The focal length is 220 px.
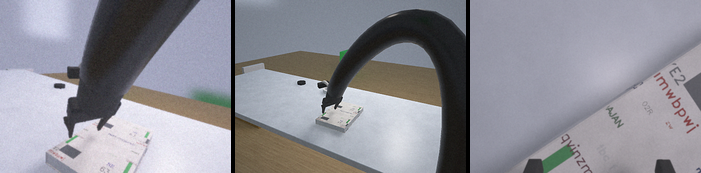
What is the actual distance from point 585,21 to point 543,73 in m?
0.048

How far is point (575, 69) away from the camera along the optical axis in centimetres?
15.7

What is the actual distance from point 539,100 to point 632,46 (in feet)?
0.254

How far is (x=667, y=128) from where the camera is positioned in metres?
0.129

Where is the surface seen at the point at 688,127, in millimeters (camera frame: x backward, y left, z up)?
(-130, -62, -25)

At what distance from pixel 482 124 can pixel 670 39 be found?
0.484ft

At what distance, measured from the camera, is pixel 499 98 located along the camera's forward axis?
154 millimetres

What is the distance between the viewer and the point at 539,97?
6.08 inches

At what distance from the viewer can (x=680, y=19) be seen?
16.3 centimetres

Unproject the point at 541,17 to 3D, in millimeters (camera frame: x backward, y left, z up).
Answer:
(-160, 32, 50)

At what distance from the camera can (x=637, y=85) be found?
132 mm

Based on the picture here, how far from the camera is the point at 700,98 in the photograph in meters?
0.132

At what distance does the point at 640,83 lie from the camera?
0.434ft

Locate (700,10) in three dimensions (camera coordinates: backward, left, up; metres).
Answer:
(-0.164, -0.087, 0.057)

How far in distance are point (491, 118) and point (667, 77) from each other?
0.120 meters

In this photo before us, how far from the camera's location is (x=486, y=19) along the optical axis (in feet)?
0.518
